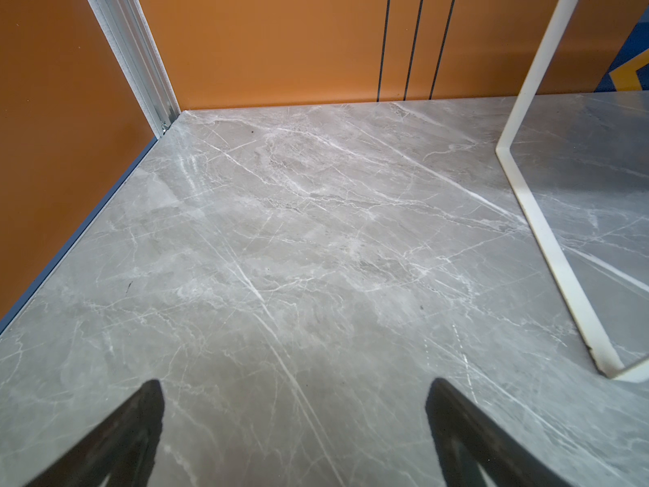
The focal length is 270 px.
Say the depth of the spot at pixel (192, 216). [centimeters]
around 24.8 centimeters

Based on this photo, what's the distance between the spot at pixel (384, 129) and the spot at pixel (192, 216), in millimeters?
around 233 millimeters

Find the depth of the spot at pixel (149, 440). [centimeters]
around 8.2 centimeters

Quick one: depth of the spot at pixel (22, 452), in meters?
around 0.136 meters

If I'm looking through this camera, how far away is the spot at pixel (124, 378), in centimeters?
around 16.0 centimeters

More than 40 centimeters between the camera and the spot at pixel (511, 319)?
nope

